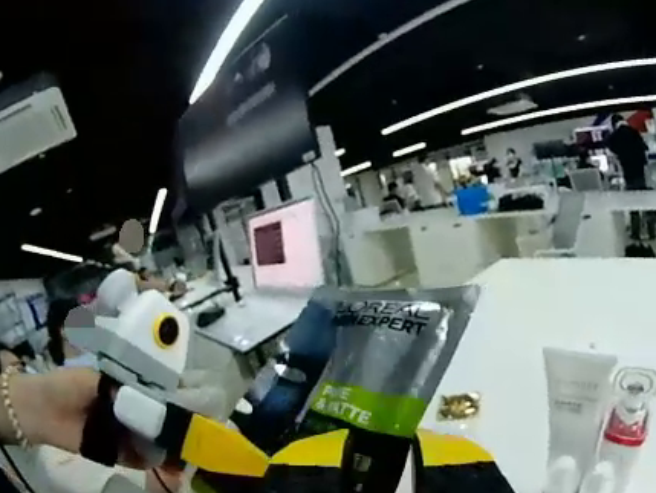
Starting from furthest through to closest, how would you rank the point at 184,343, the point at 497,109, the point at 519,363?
the point at 497,109 → the point at 519,363 → the point at 184,343

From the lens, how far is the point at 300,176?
4.271 metres

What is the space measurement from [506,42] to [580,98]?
2.414 meters

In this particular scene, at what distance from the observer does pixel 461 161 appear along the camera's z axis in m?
5.135

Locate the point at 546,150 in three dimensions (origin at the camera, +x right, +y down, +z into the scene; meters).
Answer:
(3.657, -1.813, 4.517)

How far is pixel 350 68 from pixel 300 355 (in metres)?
3.930

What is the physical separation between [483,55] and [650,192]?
8.125 feet

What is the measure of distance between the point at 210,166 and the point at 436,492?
0.948 meters

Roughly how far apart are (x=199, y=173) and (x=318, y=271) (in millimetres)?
507

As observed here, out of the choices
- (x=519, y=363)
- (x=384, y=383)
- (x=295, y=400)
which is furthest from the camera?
(x=519, y=363)

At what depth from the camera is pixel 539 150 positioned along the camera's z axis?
462.4cm

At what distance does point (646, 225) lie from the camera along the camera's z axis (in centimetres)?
211.5

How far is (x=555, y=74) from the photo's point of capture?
3352 mm

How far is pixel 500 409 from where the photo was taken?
37.0 centimetres

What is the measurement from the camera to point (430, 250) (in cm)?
298.3

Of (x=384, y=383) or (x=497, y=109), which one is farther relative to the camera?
(x=497, y=109)

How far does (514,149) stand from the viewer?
4.905 m

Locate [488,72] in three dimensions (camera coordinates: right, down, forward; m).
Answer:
(2.039, -2.474, 3.586)

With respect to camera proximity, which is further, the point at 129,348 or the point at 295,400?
the point at 129,348

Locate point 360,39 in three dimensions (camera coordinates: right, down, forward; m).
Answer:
(0.221, -2.072, 2.737)

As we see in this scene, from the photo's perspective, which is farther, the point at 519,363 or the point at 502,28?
the point at 502,28

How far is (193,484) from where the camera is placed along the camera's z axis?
5.14 inches

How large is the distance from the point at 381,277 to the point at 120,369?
389.4 centimetres
